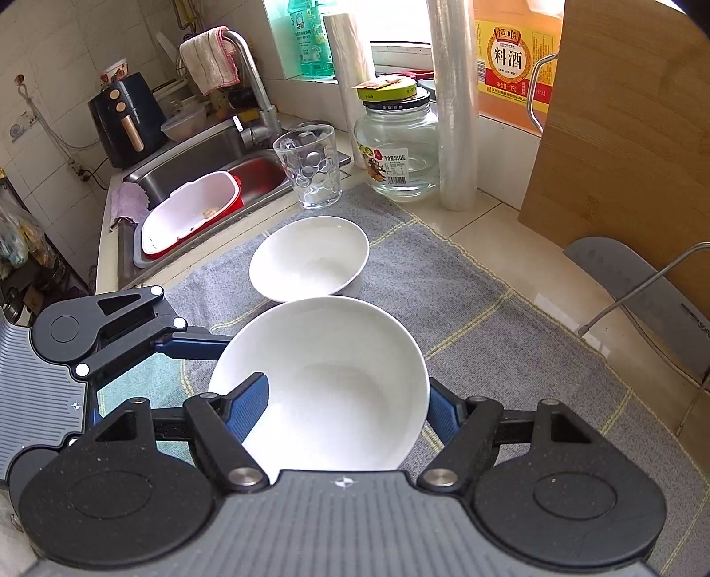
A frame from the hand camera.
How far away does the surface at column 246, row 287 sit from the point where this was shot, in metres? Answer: 0.366 metres
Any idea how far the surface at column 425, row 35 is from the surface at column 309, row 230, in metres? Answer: 0.466 metres
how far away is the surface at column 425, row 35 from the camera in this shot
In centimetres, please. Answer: 43.9 centimetres
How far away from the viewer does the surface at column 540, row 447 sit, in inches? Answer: 2.4 inches
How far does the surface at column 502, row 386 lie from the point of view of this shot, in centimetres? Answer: 23.7 centimetres
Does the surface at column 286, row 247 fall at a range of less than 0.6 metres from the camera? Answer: yes
